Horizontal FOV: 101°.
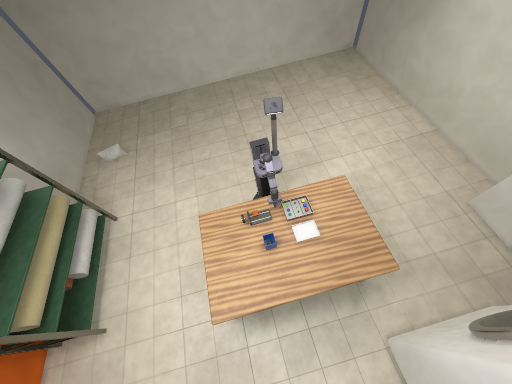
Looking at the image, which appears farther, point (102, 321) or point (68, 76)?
point (68, 76)

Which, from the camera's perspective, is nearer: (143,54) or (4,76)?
(4,76)

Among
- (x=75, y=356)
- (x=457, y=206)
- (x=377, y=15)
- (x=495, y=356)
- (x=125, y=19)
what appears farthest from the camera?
(x=377, y=15)

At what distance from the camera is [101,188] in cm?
355.1

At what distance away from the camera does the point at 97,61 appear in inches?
153.52

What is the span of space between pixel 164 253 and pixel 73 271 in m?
0.96

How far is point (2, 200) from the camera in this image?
1.99 metres

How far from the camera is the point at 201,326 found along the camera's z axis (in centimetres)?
237.7

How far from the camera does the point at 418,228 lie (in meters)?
2.66

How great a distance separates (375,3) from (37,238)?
243.25 inches

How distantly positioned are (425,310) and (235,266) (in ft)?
6.89

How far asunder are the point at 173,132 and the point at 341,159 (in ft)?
10.18

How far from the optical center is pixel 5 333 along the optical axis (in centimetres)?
160.6

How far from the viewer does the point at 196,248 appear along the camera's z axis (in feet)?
9.33

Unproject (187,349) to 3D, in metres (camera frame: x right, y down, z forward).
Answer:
(-0.744, 1.711, 2.283)

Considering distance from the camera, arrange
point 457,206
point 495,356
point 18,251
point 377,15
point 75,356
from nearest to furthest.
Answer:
1. point 495,356
2. point 18,251
3. point 75,356
4. point 457,206
5. point 377,15

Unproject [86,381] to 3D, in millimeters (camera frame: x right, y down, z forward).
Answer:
(-1804, 2017, 2236)

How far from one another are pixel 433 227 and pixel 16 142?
5.50 meters

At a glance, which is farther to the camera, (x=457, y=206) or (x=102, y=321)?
(x=457, y=206)

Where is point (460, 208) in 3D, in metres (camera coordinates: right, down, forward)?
(2.659, 0.215, 2.732)

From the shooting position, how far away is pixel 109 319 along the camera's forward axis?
8.256 ft

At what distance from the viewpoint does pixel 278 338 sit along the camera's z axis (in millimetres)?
2245

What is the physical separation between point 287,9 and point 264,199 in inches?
156.83
